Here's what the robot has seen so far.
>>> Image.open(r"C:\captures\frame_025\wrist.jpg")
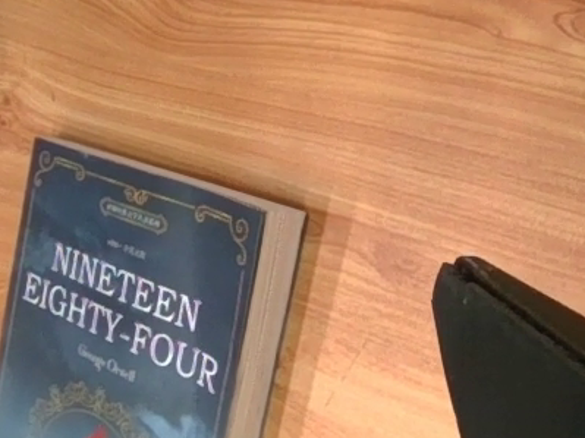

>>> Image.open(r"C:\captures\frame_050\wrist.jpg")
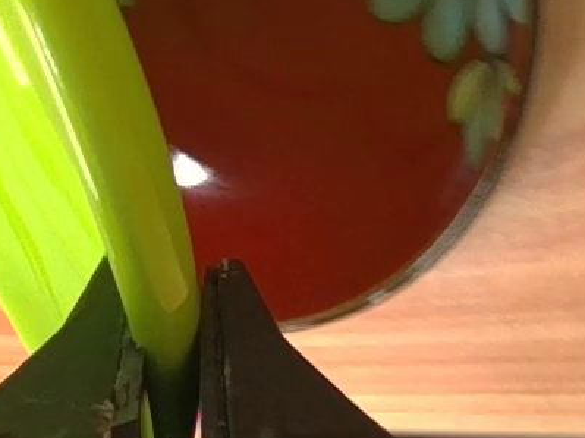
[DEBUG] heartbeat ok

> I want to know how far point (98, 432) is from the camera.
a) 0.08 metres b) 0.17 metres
a)
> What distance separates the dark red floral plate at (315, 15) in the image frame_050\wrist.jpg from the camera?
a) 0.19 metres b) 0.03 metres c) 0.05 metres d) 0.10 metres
a)
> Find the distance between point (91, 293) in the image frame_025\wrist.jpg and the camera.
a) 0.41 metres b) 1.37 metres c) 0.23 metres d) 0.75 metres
a)
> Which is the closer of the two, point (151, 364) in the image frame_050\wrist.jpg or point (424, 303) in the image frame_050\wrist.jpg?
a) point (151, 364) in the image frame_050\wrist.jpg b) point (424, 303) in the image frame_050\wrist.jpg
a)
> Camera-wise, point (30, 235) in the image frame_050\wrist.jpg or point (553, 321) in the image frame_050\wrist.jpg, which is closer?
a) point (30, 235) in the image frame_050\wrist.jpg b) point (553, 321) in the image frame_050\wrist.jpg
a)
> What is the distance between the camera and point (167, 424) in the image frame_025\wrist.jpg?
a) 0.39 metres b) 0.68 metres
a)
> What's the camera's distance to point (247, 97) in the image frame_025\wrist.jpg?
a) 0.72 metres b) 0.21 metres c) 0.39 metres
c)
